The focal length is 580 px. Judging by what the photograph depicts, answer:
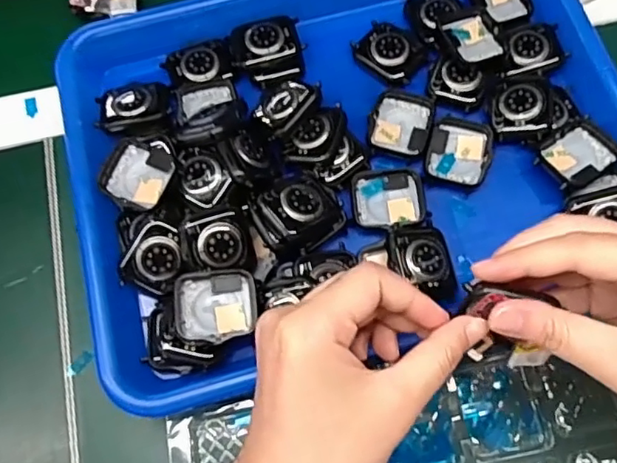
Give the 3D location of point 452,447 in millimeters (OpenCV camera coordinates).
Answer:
(79, 118, 318)

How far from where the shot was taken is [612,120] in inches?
13.57

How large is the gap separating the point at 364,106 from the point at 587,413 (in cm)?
22.4

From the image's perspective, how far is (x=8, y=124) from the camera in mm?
398

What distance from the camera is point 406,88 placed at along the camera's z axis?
37.5 cm

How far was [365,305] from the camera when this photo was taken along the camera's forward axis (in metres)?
0.236

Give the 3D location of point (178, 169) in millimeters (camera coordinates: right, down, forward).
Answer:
(-73, -35, 332)

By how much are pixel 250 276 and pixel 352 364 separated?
3.97 inches

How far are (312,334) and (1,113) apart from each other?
30.3 centimetres

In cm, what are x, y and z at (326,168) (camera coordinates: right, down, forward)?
(1.0, -3.7, 34.4)

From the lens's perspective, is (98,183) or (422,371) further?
(98,183)

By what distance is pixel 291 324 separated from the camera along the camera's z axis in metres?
0.229

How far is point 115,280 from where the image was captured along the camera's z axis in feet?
1.063

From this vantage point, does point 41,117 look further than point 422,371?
Yes

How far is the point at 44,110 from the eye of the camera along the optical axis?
0.403 meters

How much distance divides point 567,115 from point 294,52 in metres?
0.174

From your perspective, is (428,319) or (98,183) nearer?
(428,319)

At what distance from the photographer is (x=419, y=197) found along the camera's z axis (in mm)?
346

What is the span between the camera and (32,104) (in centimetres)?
40.4

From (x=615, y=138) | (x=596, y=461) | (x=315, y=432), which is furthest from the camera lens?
(x=615, y=138)

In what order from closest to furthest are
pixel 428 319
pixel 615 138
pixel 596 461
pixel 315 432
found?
pixel 315 432
pixel 428 319
pixel 596 461
pixel 615 138

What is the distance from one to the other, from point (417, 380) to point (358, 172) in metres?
0.143

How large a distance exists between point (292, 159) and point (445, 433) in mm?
179
